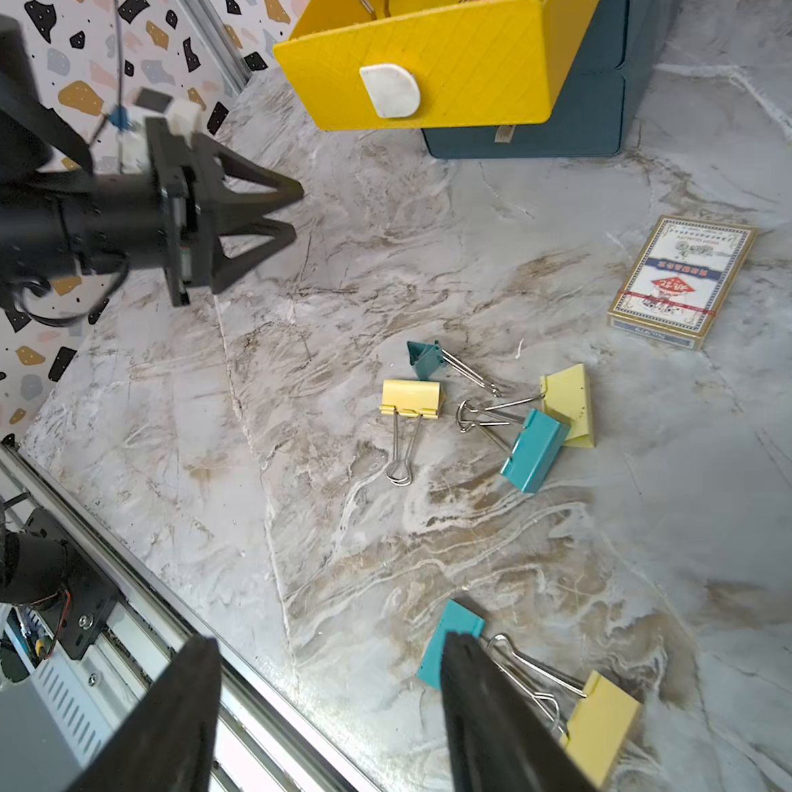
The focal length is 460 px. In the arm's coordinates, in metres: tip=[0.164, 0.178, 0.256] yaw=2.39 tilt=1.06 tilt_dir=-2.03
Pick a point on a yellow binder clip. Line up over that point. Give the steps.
Yellow binder clip: pixel (411, 398)
Going straight down, the gripper lands at: (519, 675)
Offset right in the image ~ -0.046 m
Offset up in the image ~ 0.187 m
Image right, in the arm's axes = (cos(yaw), sin(yaw)) = (cos(2.39), sin(2.39)) = (-0.731, 0.683)
Image up, in the arm's axes = (-sin(yaw), cos(yaw)) = (-0.683, -0.731)
Move = offset right * image right + offset up * image up = -0.046 * (-0.731, 0.683) + 0.187 * (-0.683, -0.731) = (-0.094, -0.168) m
Goal = tip + move = (0.164, 0.178) + (-0.094, -0.168) = (0.070, 0.010) m
Length of the move = sqrt((-0.094)**2 + (-0.168)**2) = 0.193 m
Already lined up (within 0.02 m)? 0.193 >= 0.02, so no
